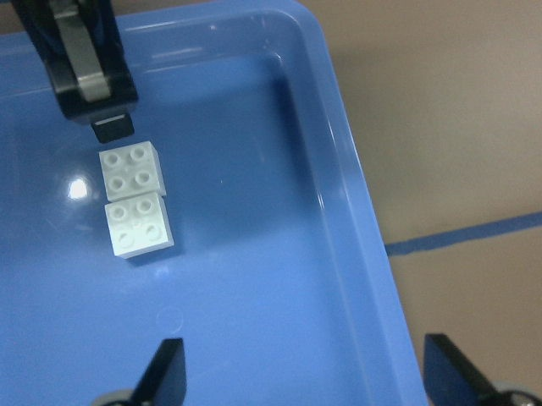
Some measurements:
(1) how far the blocks at 134,196 from gripper fingers
[A] 98 millimetres
[B] 145 millimetres
Solution: B
